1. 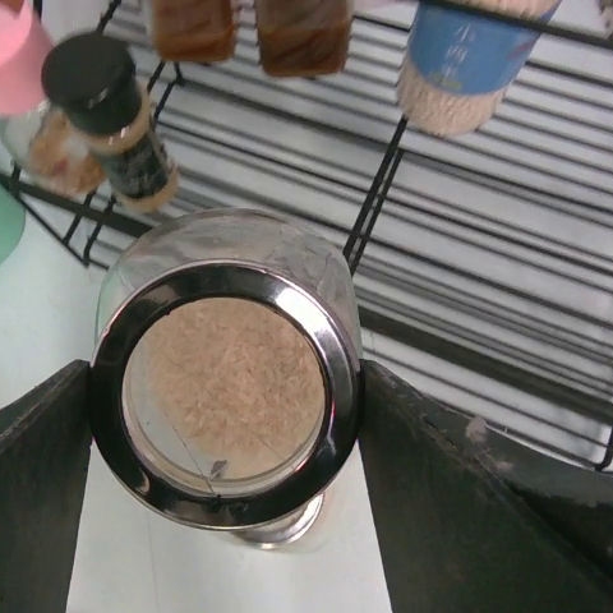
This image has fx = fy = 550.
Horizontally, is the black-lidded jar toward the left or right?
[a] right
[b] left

[b] left

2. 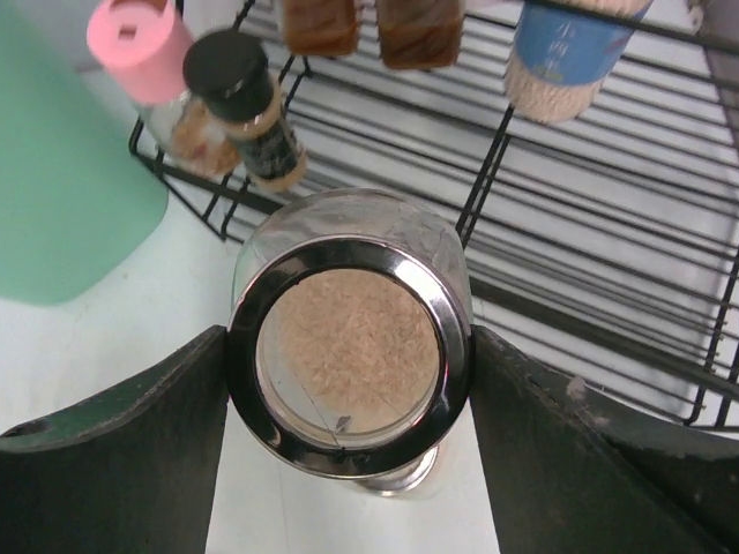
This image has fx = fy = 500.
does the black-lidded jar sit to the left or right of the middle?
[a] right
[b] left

[b] left

